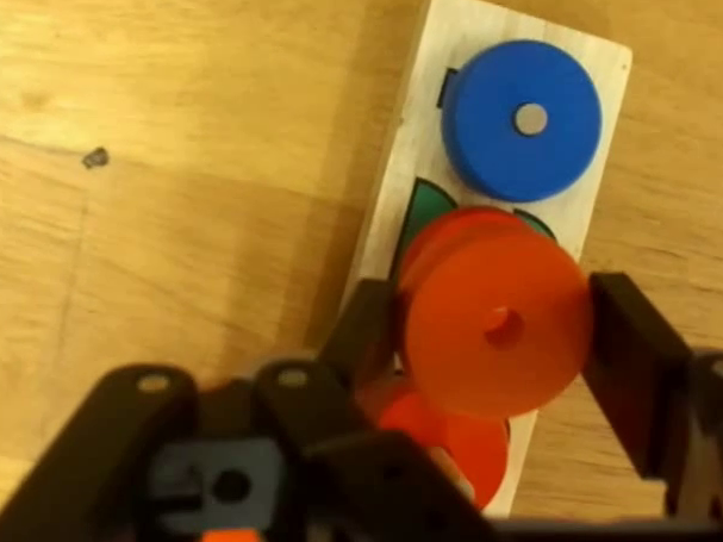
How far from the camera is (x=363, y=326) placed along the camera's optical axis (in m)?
0.143

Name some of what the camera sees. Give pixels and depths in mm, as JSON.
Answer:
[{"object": "pale wooden board", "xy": [419, 142], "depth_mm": 207}, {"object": "orange disc", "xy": [497, 290], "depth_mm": 156}, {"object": "tabletop", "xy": [136, 17], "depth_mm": 203}]

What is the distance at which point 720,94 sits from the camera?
0.233 m

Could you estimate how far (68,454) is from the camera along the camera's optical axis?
0.106 metres

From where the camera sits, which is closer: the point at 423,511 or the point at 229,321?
the point at 423,511

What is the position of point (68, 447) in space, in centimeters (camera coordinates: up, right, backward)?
(-2.2, -3.6, -10.8)

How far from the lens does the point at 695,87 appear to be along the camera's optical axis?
0.232 metres

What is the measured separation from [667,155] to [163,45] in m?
0.133

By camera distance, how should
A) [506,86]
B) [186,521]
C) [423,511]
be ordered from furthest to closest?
[506,86]
[186,521]
[423,511]

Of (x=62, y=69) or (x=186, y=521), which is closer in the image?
(x=186, y=521)

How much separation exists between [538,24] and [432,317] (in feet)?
0.297

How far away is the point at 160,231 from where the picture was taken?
0.211 m

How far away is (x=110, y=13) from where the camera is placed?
201 millimetres

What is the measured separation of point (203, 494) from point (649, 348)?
0.247 feet

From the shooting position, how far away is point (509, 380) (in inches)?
6.30

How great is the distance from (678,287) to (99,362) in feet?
0.498

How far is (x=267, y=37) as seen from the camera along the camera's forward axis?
0.209 meters

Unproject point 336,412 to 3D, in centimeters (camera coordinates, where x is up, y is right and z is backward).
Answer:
(-1.9, -0.3, -11.8)
